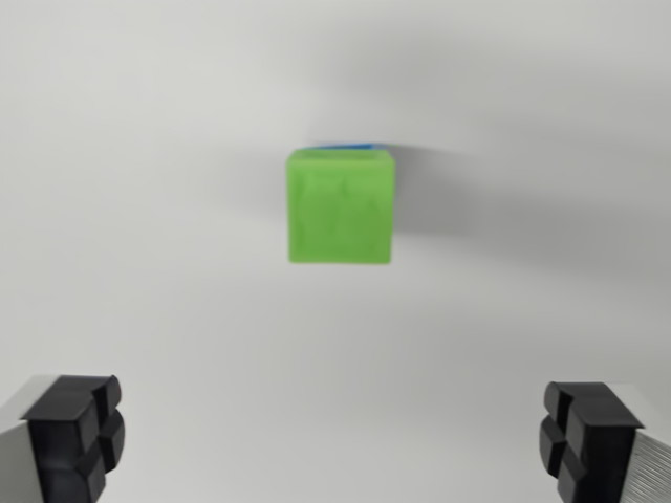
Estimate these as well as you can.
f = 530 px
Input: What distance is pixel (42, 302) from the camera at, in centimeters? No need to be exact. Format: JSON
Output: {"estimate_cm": 40}
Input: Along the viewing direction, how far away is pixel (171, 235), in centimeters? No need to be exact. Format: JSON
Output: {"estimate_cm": 38}
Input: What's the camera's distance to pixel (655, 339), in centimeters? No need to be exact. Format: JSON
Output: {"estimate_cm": 40}
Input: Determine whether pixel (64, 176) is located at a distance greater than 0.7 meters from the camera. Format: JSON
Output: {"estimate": false}
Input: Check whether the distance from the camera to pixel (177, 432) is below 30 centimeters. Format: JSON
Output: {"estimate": false}
